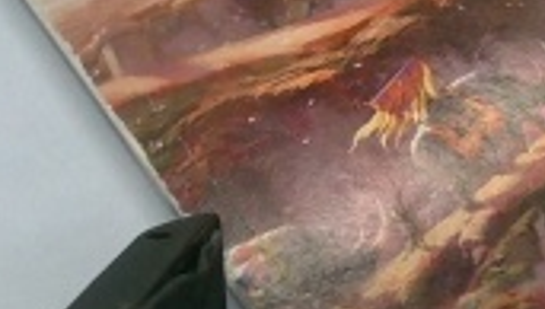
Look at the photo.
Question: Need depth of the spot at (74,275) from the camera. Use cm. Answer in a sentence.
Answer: From the viewpoint of this photo, the spot at (74,275) is 11.7 cm away.

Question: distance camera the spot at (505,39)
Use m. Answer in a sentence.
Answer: The distance between the lens and the spot at (505,39) is 0.133 m.

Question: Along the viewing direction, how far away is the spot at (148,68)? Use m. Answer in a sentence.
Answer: Relative to the camera, the spot at (148,68) sits at a depth of 0.134 m.

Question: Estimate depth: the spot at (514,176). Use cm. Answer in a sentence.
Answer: The range from the camera to the spot at (514,176) is 11.5 cm.

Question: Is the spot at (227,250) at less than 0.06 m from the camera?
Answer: No

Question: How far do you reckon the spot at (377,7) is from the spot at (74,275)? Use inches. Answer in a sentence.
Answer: The spot at (74,275) lies at a distance from the spot at (377,7) of about 3.0 in.

